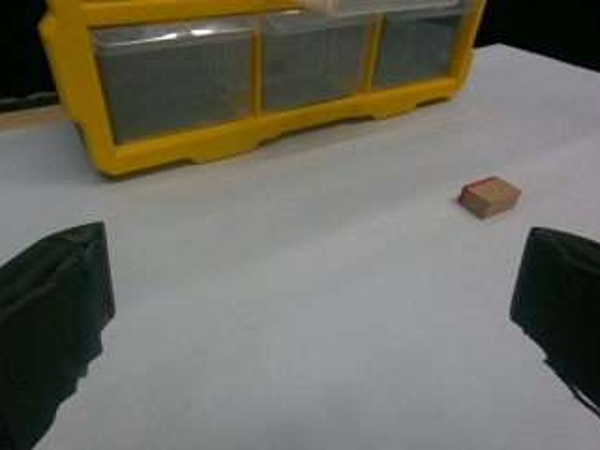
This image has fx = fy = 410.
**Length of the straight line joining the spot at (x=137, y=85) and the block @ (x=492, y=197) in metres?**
0.260 m

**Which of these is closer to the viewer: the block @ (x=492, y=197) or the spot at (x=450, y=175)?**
the block @ (x=492, y=197)

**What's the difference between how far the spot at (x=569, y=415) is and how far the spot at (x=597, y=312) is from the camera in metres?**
0.115 m

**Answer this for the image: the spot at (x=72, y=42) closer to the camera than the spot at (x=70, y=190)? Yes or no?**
yes

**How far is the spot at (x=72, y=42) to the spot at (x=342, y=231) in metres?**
0.204 m

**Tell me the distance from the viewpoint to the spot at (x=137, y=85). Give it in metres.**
0.275 m

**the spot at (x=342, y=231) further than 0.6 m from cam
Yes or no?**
no

